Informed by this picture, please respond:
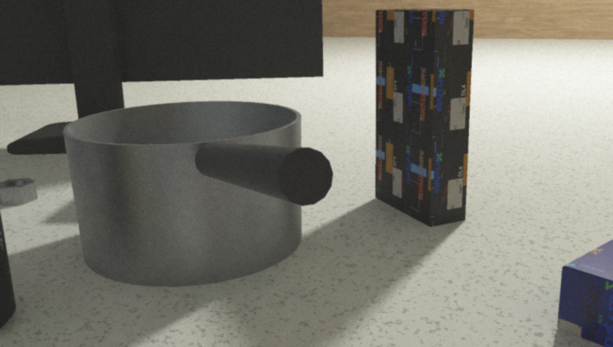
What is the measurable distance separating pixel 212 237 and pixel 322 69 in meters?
0.47

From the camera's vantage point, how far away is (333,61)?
1.82 meters

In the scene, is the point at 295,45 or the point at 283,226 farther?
the point at 295,45

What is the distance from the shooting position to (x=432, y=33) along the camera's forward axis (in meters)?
0.47

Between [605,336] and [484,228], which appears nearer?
[605,336]

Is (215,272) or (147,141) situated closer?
(215,272)

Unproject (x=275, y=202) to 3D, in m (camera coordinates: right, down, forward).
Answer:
(-0.021, 0.020, 0.431)

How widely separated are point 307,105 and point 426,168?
0.60 m

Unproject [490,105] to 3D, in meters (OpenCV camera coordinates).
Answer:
(0.300, -0.110, 1.035)

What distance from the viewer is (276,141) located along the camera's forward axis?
0.42 metres

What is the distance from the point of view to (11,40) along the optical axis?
2.718ft

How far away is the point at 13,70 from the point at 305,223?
53.1cm

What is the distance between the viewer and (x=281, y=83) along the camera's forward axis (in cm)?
137.6

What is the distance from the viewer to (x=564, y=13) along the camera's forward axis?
236.1cm

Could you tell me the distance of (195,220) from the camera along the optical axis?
0.40 meters

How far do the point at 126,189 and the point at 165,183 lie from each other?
1.06 inches

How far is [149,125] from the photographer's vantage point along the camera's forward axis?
21.14 inches
